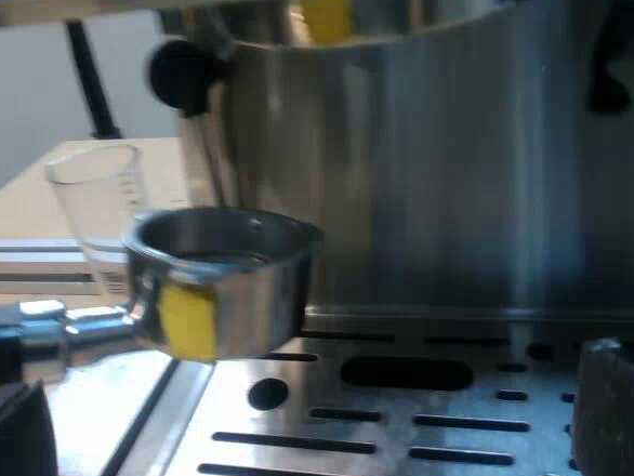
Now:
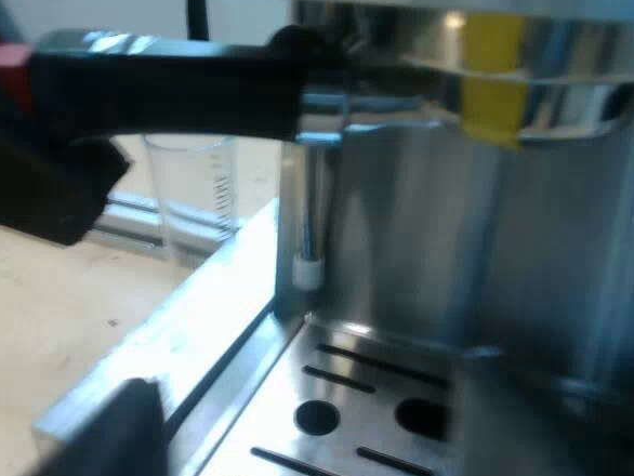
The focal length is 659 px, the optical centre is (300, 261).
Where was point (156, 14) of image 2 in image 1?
[42, 69]
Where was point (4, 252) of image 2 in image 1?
out of view
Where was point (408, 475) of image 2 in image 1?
[360, 422]
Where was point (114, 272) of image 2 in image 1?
hidden
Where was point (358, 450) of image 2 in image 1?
[312, 412]
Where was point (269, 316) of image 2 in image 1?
hidden
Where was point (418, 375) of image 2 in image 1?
[354, 336]
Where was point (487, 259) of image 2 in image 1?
[390, 215]
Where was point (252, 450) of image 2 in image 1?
[213, 436]
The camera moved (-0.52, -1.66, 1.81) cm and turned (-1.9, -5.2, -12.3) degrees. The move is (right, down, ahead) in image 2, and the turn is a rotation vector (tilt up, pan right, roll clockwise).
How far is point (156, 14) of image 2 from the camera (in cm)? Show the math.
In image 1: (42, 69)
Lens distortion: small
With the camera's turn undone = (42, 69) rotated by (1.9, 5.2, 12.3) degrees = (154, 7)
Shift in y = 7 − 14 = -7 px, too small to triangulate
Depth ≈ 113.4 cm
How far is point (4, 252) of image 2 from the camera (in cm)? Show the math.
In image 1: out of view, so can't triangulate
Depth ≈ 47.9 cm
